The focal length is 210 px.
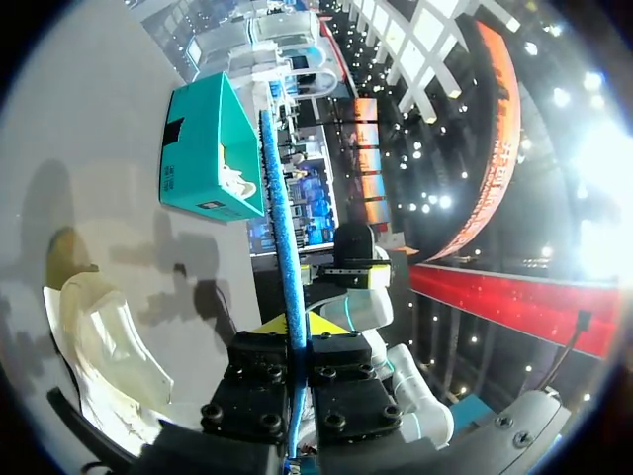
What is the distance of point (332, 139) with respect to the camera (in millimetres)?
6070

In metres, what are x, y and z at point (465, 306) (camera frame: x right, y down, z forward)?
(3.096, 1.379, 3.157)

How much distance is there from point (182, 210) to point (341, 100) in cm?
721.2

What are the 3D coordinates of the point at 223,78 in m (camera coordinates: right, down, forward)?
(-0.195, -0.355, 0.340)

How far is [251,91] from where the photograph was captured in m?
4.122

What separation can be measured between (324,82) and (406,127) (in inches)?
107.02

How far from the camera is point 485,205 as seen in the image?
110.02 inches

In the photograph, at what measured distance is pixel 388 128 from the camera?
5.853 meters

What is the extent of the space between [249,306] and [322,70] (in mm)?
5703

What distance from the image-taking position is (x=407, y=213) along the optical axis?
5.771 metres

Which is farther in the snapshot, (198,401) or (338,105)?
(338,105)

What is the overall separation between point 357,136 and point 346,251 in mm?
6783

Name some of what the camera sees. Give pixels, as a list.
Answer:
- shoe (110, 346)
- insole (282, 228)

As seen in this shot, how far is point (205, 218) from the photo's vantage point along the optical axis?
537mm

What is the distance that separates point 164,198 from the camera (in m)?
0.331

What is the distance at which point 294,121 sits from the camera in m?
5.778

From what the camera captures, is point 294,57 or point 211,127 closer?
point 211,127

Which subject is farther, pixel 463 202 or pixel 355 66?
pixel 355 66
